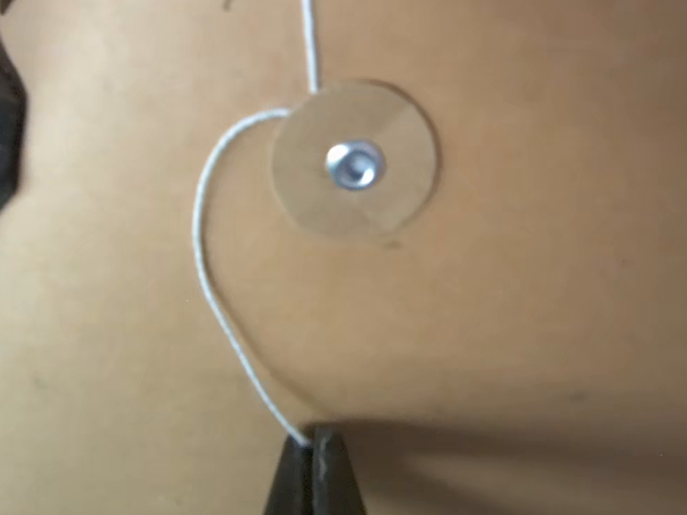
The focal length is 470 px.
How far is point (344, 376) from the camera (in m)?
0.084
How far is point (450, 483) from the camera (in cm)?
8.8
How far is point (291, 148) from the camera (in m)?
0.075
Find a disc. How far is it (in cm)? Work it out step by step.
Position in the image: (355, 163)
Edges: (272, 160), (437, 160)
Apparent size = 437 − 272 = 165 px
True size ≈ 2.6 cm
Distance from the camera = focal length × true size ÷ apparent size = 470 × 2.6 ÷ 165 = 7.4 cm
